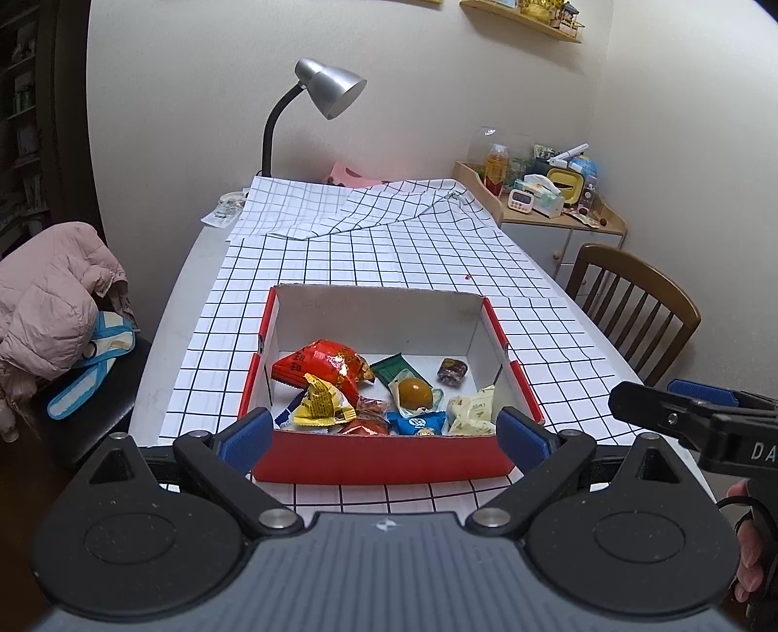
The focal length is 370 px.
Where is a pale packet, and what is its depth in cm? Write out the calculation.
Position in the image: (471, 413)
Edges: (447, 411), (492, 410)
Span in pixels = √((492 − 447)² + (411 − 410)²) = 45 px
Actual span ≈ 5.2 cm
Distance from the camera = focal length × actual span ÷ span in pixels = 370 × 5.2 ÷ 45 = 42.8 cm
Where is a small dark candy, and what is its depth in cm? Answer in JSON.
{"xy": [450, 372], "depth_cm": 47.2}
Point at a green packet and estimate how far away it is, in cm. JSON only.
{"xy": [394, 372], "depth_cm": 48.1}
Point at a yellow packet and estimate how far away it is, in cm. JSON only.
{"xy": [323, 406], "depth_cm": 35.2}
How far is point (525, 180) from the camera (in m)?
1.105
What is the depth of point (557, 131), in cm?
117.5
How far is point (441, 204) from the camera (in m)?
0.983
